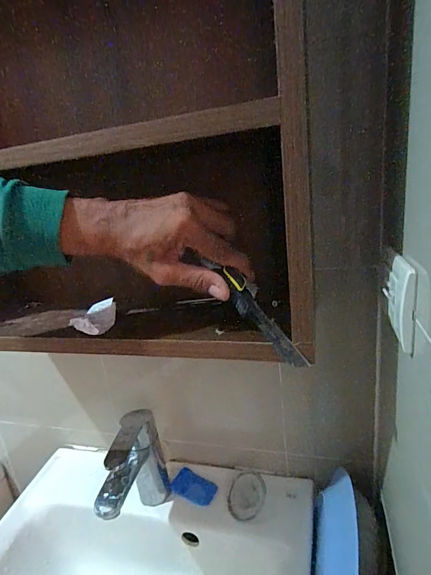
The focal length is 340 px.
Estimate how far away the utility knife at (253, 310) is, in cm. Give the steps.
Edge pixels: (190, 251), (304, 367)
True size across the line of sight ≈ 15.7 cm
Apparent size = √((304 − 190)² + (367 − 251)²) = 163 px
Distance from the camera = focal length × true size / apparent size = 340 × 15.7 / 163 = 32.7 cm
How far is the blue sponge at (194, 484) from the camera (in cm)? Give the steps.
Edge pixels: (174, 477), (213, 500)
True size across the line of sight ≈ 7.2 cm
Apparent size = √((213 − 174)² + (500 − 477)²) = 45 px
Distance from the camera = focal length × true size / apparent size = 340 × 7.2 / 45 = 54.4 cm
